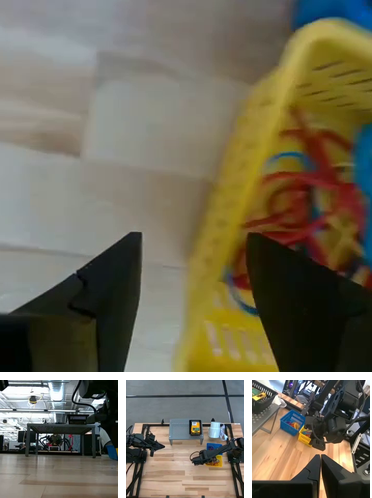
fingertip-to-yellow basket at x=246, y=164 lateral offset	1.3 cm right
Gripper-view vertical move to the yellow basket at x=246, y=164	up
